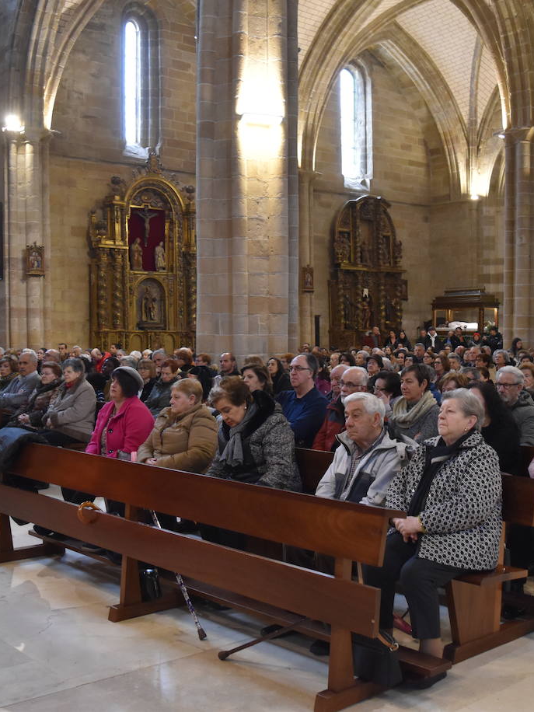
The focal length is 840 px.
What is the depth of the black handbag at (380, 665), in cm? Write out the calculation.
Endpoints: (378, 635), (379, 685)
Actual span ≈ 20.6 cm
Span in the image = √((379 − 378)² + (685 − 635)²) = 50 px
Depth = focal length × actual span / span in the image = 840 × 20.6 / 50 = 346.1 cm
